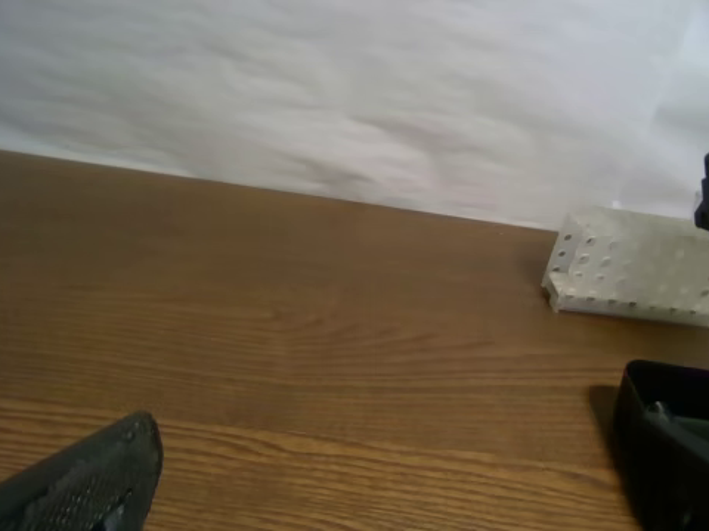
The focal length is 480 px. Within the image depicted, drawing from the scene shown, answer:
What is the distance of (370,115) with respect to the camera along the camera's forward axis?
0.585 meters

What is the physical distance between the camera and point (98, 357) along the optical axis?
0.354m

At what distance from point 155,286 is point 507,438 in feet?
1.039

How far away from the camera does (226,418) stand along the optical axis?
0.317 metres

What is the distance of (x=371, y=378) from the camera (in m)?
0.359

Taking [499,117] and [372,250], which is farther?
[499,117]

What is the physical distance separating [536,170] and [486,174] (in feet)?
0.209

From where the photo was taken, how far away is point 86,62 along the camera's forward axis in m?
0.592

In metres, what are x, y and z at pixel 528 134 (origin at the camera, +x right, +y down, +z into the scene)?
(0.214, -0.161, 0.575)

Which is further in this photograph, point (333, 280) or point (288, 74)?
point (288, 74)

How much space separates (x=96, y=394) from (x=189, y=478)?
0.096m

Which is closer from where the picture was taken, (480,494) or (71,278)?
(480,494)

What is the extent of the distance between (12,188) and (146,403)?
395 mm

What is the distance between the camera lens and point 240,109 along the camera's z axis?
600 mm

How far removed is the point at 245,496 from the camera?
270 mm

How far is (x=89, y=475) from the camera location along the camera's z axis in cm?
8.1

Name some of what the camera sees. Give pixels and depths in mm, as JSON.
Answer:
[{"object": "white backdrop", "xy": [299, 89], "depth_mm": 579}]

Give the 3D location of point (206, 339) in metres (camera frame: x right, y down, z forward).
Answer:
(-0.114, 0.058, 0.379)
